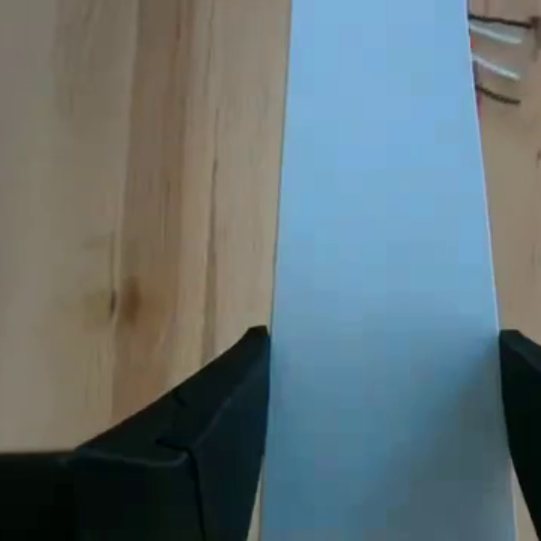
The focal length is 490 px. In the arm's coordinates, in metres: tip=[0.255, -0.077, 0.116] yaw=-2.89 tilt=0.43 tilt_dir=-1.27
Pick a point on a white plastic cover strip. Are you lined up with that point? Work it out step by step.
White plastic cover strip: pixel (386, 460)
Where the gripper would land: (385, 355)
Offset right in the picture ≈ -0.001 m
Offset up in the picture ≈ -0.019 m
Picture right, in the arm's axes = (cos(yaw), sin(yaw)) = (cos(-2.89), sin(-2.89)) = (-0.969, -0.249)
Picture up, in the arm's axes = (-sin(yaw), cos(yaw)) = (0.249, -0.969)
Move = offset right * picture right + offset up * picture up = -0.001 * (-0.969, -0.249) + (-0.019) * (0.249, -0.969) = (-0.004, 0.019) m
New position = tip + move = (0.255, -0.077) + (-0.004, 0.019) = (0.251, -0.058) m
Distance to move = sqrt((-0.004)^2 + 0.019^2) = 0.019 m
Lined up (within 0.02 m)? 0.019 < 0.02, so yes
